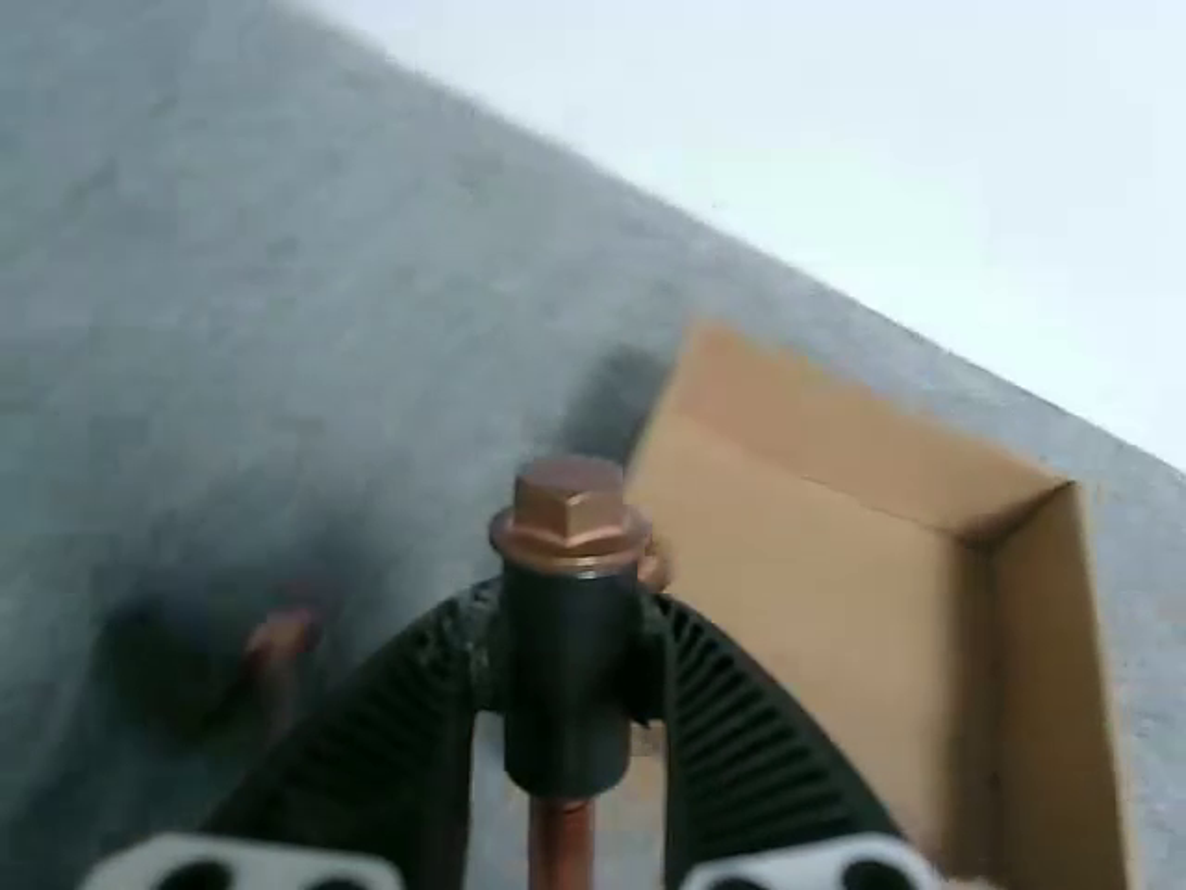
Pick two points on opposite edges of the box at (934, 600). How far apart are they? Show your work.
Actual size ≈ 17.6 cm
Opposite edges: (686, 343), (1120, 793)
Size in the image = √((1120 − 686)² + (793 − 343)²) = 625 px
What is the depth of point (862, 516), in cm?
32.1
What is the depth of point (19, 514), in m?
0.234
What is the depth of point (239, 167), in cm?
35.8
